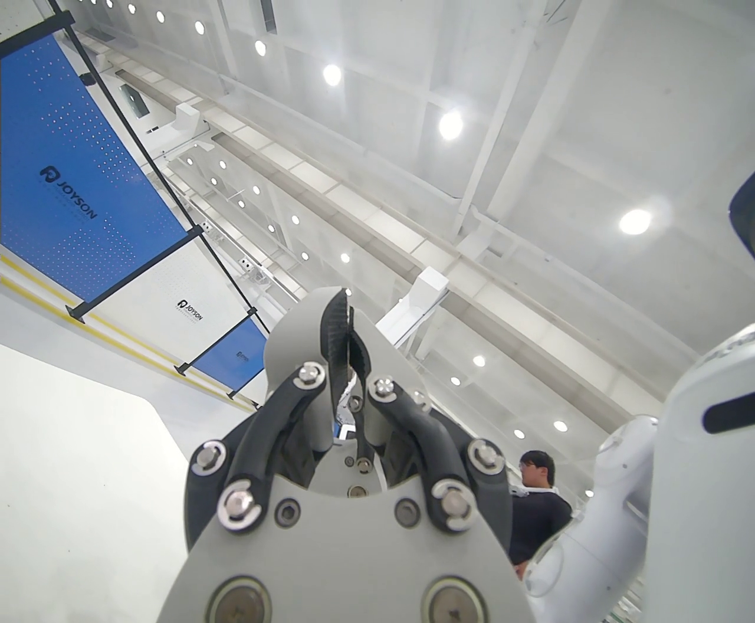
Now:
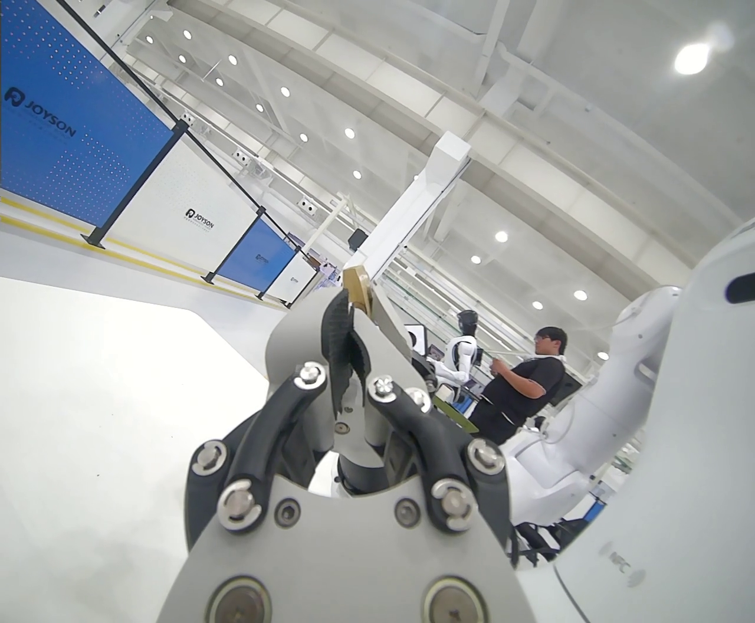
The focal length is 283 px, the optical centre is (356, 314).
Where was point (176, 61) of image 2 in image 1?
[208, 182]
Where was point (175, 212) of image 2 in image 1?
[167, 300]
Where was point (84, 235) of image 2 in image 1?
[69, 307]
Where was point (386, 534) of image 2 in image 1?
on the gripper
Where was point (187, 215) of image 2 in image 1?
[179, 304]
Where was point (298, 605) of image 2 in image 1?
on the gripper
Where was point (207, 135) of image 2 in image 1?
[220, 242]
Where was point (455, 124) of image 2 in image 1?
[435, 262]
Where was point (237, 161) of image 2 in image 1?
[241, 266]
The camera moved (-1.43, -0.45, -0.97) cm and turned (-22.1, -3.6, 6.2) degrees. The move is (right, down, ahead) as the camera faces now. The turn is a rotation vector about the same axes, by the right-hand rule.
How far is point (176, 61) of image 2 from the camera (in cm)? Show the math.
Match in image 1: (208, 182)
Lens distortion: too large to triangulate
Depth ≈ 660.6 cm
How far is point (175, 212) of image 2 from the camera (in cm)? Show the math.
Match in image 1: (167, 300)
Lens distortion: small
Corrected for the turn = (167, 300) rotated by (22.1, 3.6, -6.2) degrees = (171, 207)
Shift in y = 207 - 212 = -5 px, too small to triangulate
Depth ≈ 265.0 cm
